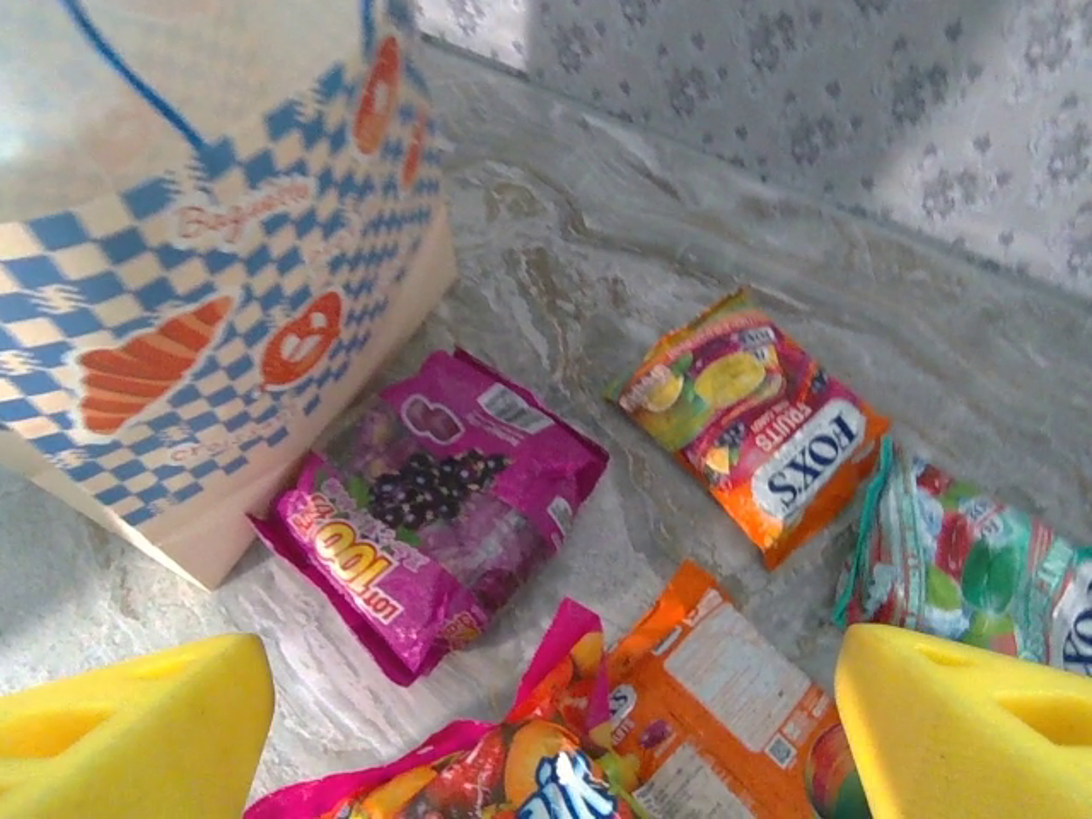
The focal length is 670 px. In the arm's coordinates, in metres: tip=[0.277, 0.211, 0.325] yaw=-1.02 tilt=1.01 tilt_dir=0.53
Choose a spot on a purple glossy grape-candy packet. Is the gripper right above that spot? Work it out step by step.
Purple glossy grape-candy packet: pixel (449, 493)
Spot straight below the gripper: (541, 775)
Error right in the picture ≈ -0.049 m
Error up in the picture ≈ 0.138 m
Picture right, in the arm's axes = (cos(yaw), sin(yaw)) = (cos(-1.02), sin(-1.02)) = (0.523, -0.852)
Picture up, in the arm's axes = (-sin(yaw), cos(yaw)) = (0.852, 0.523)
Move = error right × picture right + error up × picture up = -0.049 × (0.523, -0.852) + 0.138 × (0.852, 0.523) = (0.092, 0.114) m
New position = tip + move = (0.277, 0.211) + (0.092, 0.114) = (0.369, 0.325) m
Length of the move = √(0.092² + 0.114²) = 0.146 m
Lined up (within 0.02 m)? 0.146 ≥ 0.02, so no
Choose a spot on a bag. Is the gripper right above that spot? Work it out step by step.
Bag: pixel (226, 239)
Spot straight below the gripper: (541, 775)
Error right in the picture ≈ -0.105 m
Error up in the picture ≈ 0.147 m
Picture right, in the arm's axes = (cos(yaw), sin(yaw)) = (cos(-1.02), sin(-1.02)) = (0.523, -0.852)
Picture up, in the arm's axes = (-sin(yaw), cos(yaw)) = (0.852, 0.523)
Move = error right × picture right + error up × picture up = -0.105 × (0.523, -0.852) + 0.147 × (0.852, 0.523) = (0.070, 0.166) m
New position = tip + move = (0.277, 0.211) + (0.070, 0.166) = (0.347, 0.377) m
Length of the move = √(0.070² + 0.166²) = 0.180 m
Lined up (within 0.02 m)? 0.180 ≥ 0.02, so no
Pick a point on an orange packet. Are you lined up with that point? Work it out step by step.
Orange packet: pixel (775, 435)
Spot straight below the gripper: (541, 775)
Error right in the picture ≈ 0.148 m
Error up in the picture ≈ 0.187 m
Picture right, in the arm's axes = (cos(yaw), sin(yaw)) = (cos(-1.02), sin(-1.02)) = (0.523, -0.852)
Picture up, in the arm's axes = (-sin(yaw), cos(yaw)) = (0.852, 0.523)
Move = error right × picture right + error up × picture up = 0.148 × (0.523, -0.852) + 0.187 × (0.852, 0.523) = (0.237, -0.028) m
New position = tip + move = (0.277, 0.211) + (0.237, -0.028) = (0.514, 0.183) m
Length of the move = √(0.237² + (-0.028)²) = 0.239 m
Lined up (within 0.02 m)? 0.239 ≥ 0.02, so no
